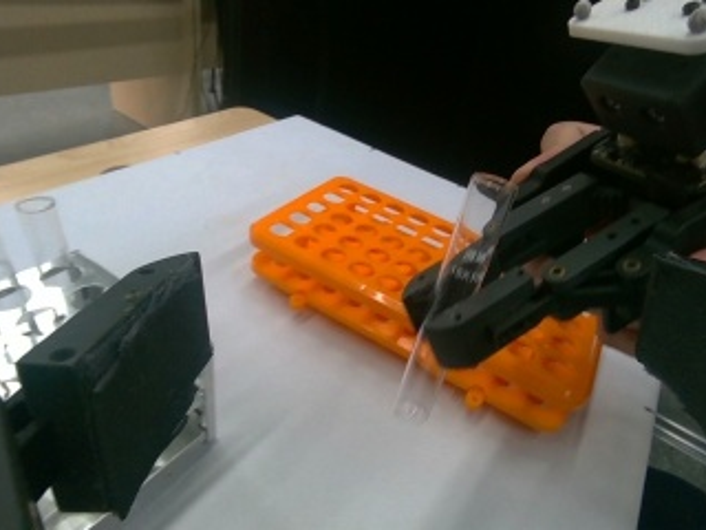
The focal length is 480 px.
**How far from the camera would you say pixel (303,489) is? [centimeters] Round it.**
Roughly 25 centimeters

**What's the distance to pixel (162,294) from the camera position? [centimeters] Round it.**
Roughly 8 centimeters

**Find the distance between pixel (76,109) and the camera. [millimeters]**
Roughly 2125 millimeters

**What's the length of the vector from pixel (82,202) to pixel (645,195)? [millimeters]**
Roughly 421 millimeters

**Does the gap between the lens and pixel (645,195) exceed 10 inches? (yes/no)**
No

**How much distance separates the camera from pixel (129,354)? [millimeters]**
Roughly 66 millimeters

